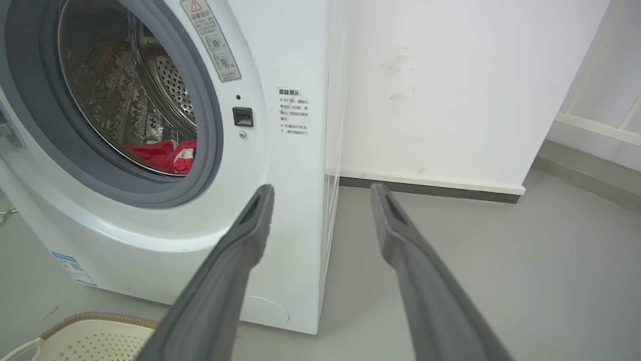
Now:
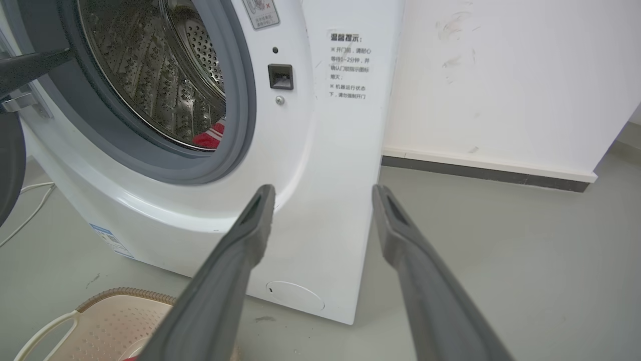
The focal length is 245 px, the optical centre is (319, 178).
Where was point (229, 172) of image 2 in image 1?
[198, 195]
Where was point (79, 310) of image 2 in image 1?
[43, 337]
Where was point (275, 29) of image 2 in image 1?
[237, 82]
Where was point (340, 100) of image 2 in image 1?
[288, 135]
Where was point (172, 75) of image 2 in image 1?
[141, 105]
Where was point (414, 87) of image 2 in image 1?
[367, 117]
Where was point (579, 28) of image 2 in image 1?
[495, 68]
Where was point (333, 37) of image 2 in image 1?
[281, 91]
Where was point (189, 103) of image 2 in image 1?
[157, 131]
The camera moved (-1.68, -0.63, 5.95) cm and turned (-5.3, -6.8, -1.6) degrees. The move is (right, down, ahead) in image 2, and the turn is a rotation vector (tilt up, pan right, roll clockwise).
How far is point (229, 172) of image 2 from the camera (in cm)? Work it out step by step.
Match in image 1: (198, 195)
Lens distortion: small
Without the rotation = (198, 195) rotated by (5.3, 6.8, 1.6) degrees = (232, 169)
Disparity in x = 232 − 229 = 3 px, too small to triangulate
Estimated depth ≈ 32.6 cm
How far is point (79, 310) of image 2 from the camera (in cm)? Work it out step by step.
Match in image 1: (43, 337)
Lens distortion: too large to triangulate
Estimated depth ≈ 37.7 cm
